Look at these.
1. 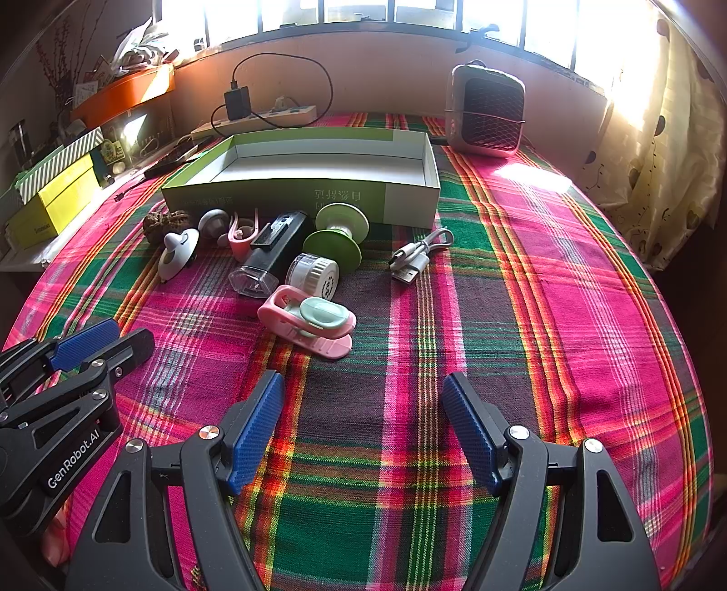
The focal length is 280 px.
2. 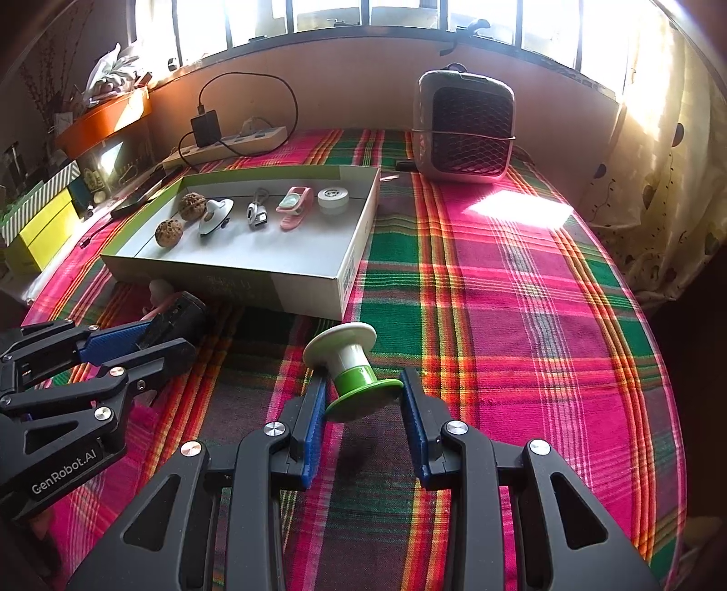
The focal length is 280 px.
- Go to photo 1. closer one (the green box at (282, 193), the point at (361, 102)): The green box at (282, 193)
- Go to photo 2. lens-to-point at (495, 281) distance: 18 cm
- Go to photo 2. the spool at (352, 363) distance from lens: 11 cm
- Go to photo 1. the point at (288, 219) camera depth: 17 cm
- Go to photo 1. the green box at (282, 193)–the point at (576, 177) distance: 73 cm
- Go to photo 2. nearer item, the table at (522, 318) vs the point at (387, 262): The table at (522, 318)
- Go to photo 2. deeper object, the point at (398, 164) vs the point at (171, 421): The point at (398, 164)
